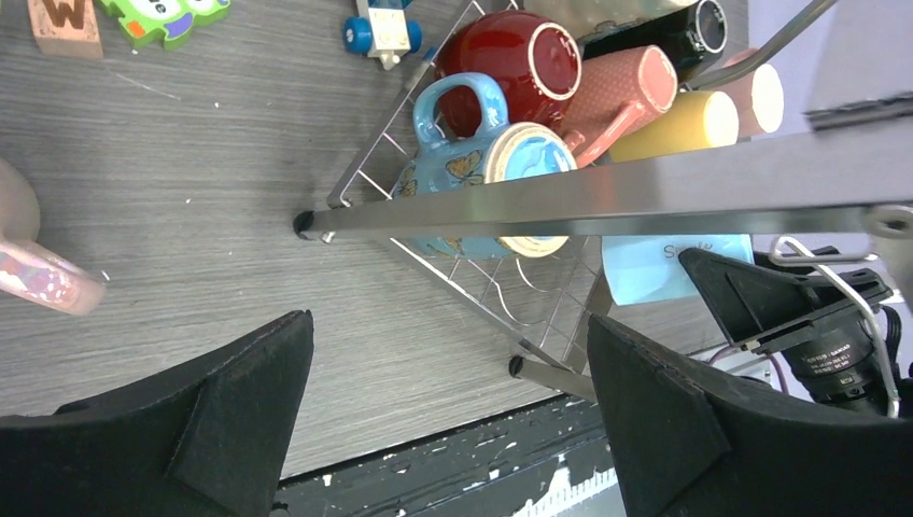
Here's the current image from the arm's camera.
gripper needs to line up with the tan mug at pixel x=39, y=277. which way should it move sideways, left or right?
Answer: left
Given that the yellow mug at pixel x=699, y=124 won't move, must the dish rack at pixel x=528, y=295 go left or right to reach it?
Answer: right
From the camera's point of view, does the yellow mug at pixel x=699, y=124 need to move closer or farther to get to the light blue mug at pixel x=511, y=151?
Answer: closer
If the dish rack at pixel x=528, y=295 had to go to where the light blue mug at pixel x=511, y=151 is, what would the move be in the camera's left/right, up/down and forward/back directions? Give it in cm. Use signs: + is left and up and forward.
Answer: [+4.5, +10.1, -23.0]
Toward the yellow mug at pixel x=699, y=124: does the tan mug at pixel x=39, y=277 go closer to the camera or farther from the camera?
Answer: farther
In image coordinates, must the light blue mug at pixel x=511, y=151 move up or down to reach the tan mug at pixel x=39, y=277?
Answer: down
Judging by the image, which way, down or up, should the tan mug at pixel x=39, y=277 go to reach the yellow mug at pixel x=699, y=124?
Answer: up
